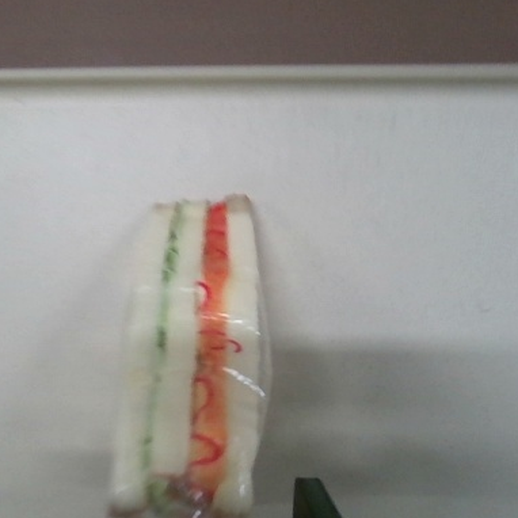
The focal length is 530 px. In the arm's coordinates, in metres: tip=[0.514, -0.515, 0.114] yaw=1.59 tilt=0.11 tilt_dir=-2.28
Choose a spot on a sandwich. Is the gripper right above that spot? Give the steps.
Sandwich: pixel (193, 364)
Going straight down, the gripper lands at: (145, 479)
Offset right in the image ~ 0.014 m
Offset up in the image ~ 0.033 m
Image right, in the arm's axes = (cos(yaw), sin(yaw)) = (cos(1.59), sin(1.59)) = (-0.019, 1.000)
Image up, in the arm's axes = (-sin(yaw), cos(yaw)) = (-1.000, -0.019)
Move = offset right * image right + offset up * image up = 0.014 * (-0.019, 1.000) + 0.033 * (-1.000, -0.019) = (-0.033, 0.013) m
Goal = tip + move = (0.514, -0.515) + (-0.033, 0.013) = (0.481, -0.502) m
Length of the move = sqrt((-0.033)**2 + 0.013**2) = 0.035 m
Lined up (within 0.02 m)? 0.035 >= 0.02, so no
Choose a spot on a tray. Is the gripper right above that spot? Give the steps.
Tray: pixel (423, 228)
Going straight down, the gripper lands at: (145, 479)
Offset right in the image ~ 0.121 m
Offset up in the image ~ 0.085 m
Image right, in the arm's axes = (cos(yaw), sin(yaw)) = (cos(1.59), sin(1.59)) = (-0.019, 1.000)
Image up, in the arm's axes = (-sin(yaw), cos(yaw)) = (-1.000, -0.019)
Move = offset right * image right + offset up * image up = 0.121 * (-0.019, 1.000) + 0.085 * (-1.000, -0.019) = (-0.087, 0.119) m
Goal = tip + move = (0.514, -0.515) + (-0.087, 0.119) = (0.427, -0.396) m
Length of the move = sqrt((-0.087)**2 + 0.119**2) = 0.147 m
Lined up (within 0.02 m)? 0.147 >= 0.02, so no
